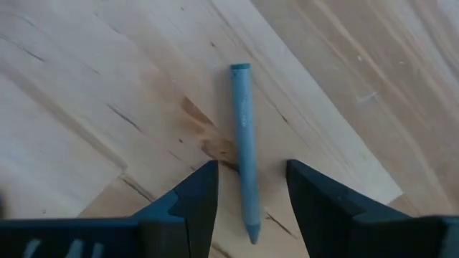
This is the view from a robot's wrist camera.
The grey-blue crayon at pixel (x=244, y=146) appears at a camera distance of 10.1 cm.
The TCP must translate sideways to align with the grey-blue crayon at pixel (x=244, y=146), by 0.6 cm to the left.
